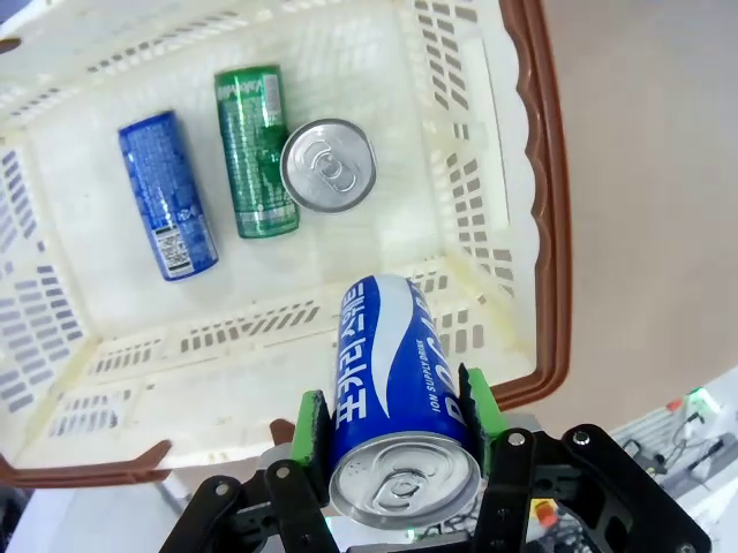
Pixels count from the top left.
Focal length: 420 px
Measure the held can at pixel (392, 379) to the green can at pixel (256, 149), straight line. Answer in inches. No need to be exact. about 9 in
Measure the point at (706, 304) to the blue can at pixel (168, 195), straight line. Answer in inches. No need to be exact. about 26 in
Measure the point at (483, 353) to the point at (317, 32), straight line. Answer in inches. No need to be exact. about 11 in
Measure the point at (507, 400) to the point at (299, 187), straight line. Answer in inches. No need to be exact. about 6 in
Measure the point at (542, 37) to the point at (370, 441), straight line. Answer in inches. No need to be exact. about 6 in
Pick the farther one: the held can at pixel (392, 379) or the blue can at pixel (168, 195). the blue can
